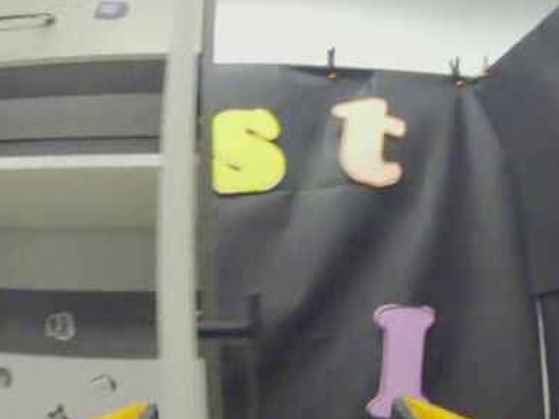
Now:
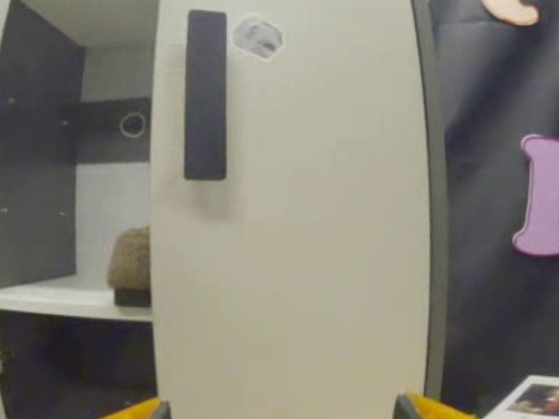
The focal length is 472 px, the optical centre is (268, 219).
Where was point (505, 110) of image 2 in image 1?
[360, 280]
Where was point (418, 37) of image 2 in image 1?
[196, 281]
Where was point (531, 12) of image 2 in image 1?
[394, 169]
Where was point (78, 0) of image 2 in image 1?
out of view
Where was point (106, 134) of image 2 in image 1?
out of view
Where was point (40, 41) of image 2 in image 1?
out of view
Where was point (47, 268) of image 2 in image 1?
out of view
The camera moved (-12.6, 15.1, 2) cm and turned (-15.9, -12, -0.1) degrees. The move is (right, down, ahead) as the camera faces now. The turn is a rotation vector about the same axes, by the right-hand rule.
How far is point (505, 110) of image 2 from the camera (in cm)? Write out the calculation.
Match in image 1: (360, 280)
Lens distortion: too large to triangulate
Depth by eye ≈ 95.5 cm
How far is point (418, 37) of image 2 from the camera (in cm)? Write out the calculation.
Match in image 1: (196, 281)
Lens distortion: too large to triangulate
Depth by eye ≈ 42.9 cm
